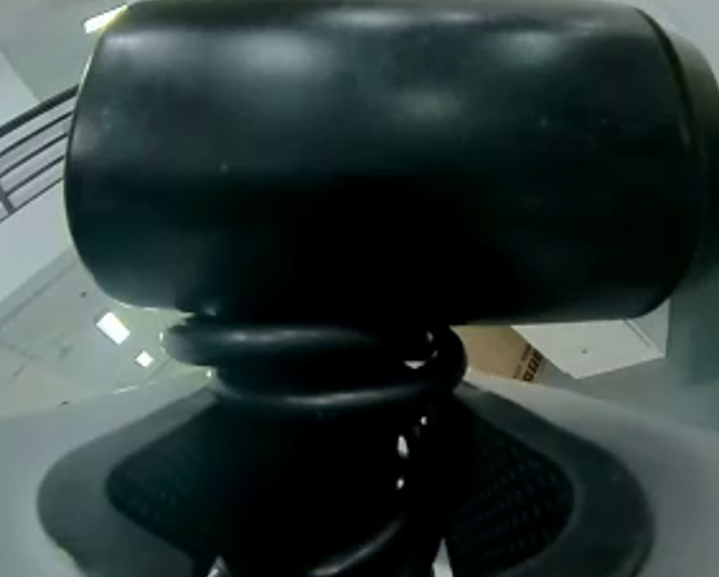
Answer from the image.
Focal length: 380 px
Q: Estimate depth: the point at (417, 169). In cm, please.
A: ~6.6 centimetres
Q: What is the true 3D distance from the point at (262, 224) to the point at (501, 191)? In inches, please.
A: ~1.8 inches
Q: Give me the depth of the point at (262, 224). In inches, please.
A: ~2.8 inches
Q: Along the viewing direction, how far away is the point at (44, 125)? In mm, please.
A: ~2497 millimetres
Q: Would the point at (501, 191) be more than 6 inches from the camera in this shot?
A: no
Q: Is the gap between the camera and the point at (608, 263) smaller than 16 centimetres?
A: yes
